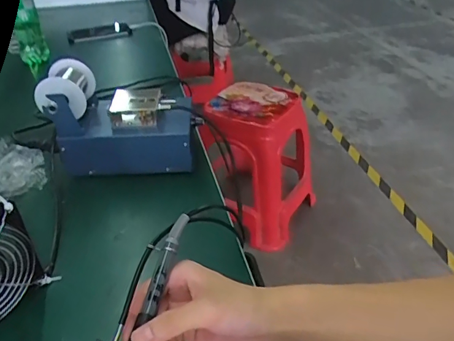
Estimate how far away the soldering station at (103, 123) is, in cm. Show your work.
Edge pixels: (45, 114), (191, 114)
Actual span ≈ 20.9 cm
Span in the image = 191 − 45 = 146 px
Focal length ≈ 440 px
Distance = focal length × actual span / span in the image = 440 × 20.9 / 146 = 63.0 cm
